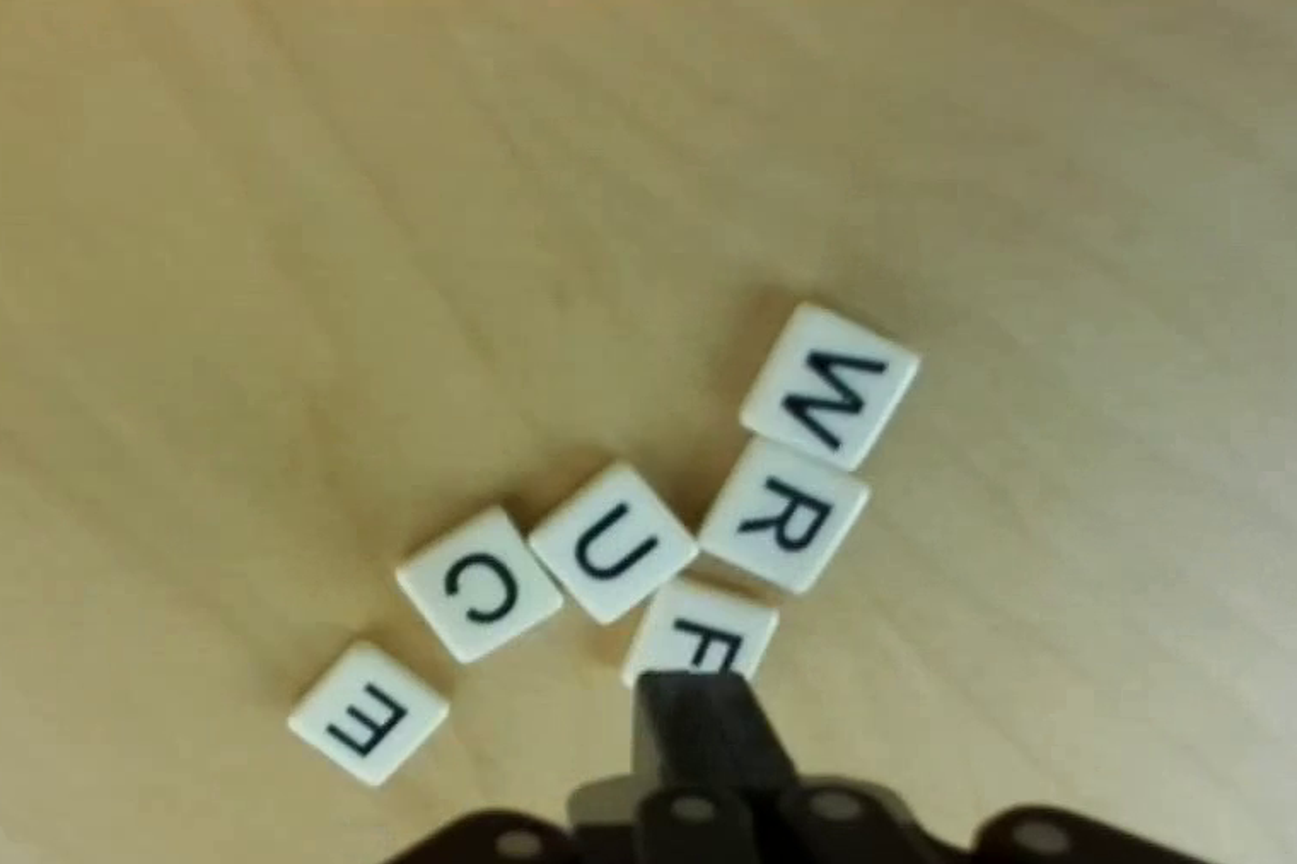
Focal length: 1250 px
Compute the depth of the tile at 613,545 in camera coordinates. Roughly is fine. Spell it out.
Eighteen centimetres
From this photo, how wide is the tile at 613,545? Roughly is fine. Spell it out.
Two centimetres
